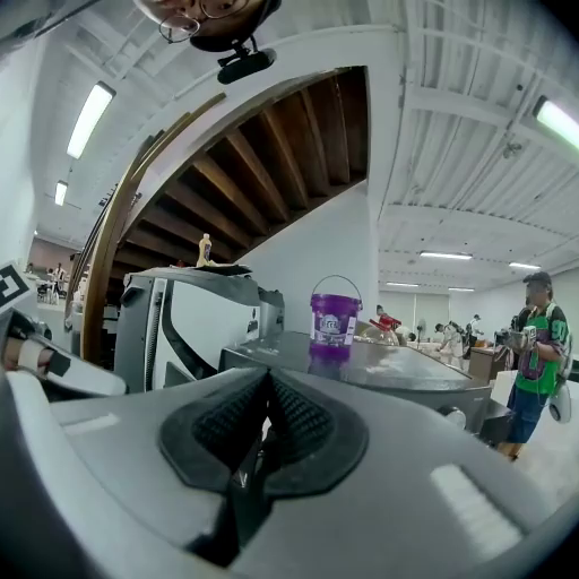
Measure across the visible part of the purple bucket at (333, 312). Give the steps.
Actual span ≈ 13.4 cm
Edge pixels: (313, 315), (357, 317)
Span in pixels = √((357 - 313)² + (317 - 315)²) = 44 px
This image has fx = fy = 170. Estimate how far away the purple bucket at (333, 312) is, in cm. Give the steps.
Depth = focal length · actual span / span in pixels = 170 · 13.4 / 44 = 51.8 cm
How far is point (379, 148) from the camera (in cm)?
108.5
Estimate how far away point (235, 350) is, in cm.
38.4
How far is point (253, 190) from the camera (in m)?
1.38
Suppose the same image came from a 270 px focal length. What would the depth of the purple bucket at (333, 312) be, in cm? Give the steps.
Depth = focal length · actual span / span in pixels = 270 · 13.4 / 44 = 82.2 cm
